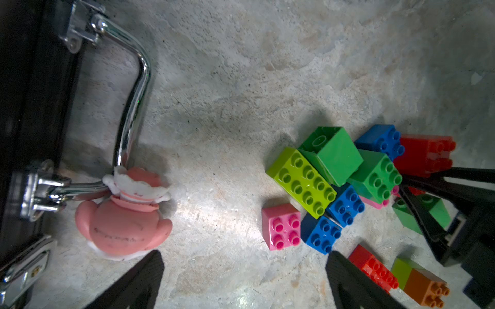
How should I move, left or right, to get my gripper in line with the pink toy at (x=281, y=218)?
Right.
Left/right offset of the pink figurine at (x=122, y=226) with respect to the end effector?
Left by 0.077 m.
Is the gap between the fingertips and the lime oblong brick at (x=291, y=171) smaller than 0.1 m?
Yes.
Tell me whether the jaws would still fall short of the pink figurine at (x=122, y=226) once pushed 0.03 m along their axis.
No.
how far is the pink toy at (x=281, y=218) in front of gripper along the direction its pointing
Roughly 0.054 m.
